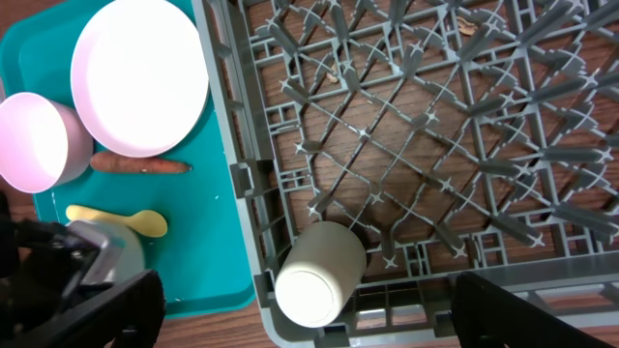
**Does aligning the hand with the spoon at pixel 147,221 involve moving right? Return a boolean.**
False

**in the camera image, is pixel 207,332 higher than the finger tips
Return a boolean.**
False

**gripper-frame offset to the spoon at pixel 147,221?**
Left by 19.8 cm; down by 14.4 cm; forward by 25.1 cm

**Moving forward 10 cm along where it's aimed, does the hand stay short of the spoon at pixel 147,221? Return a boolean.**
True

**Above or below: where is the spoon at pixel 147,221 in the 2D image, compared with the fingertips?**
Above

